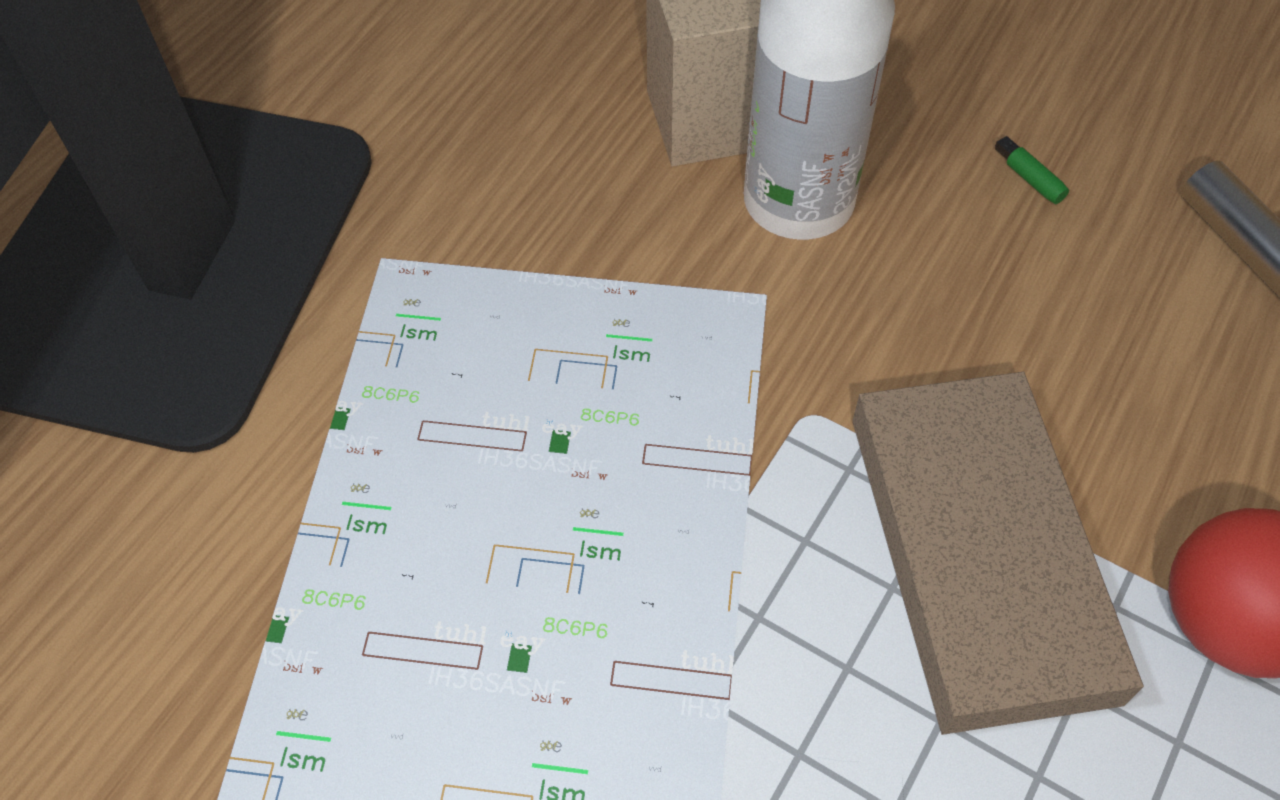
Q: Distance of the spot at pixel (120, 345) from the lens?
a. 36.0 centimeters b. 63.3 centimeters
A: b.
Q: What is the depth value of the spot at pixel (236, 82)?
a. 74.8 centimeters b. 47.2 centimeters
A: a.
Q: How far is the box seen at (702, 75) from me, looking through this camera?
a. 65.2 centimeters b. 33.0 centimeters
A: a.
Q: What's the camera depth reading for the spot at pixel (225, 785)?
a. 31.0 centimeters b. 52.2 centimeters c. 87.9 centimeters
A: b.
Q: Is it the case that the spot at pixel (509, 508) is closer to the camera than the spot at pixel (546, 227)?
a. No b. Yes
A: b.
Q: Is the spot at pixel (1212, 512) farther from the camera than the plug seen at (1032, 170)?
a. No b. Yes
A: a.
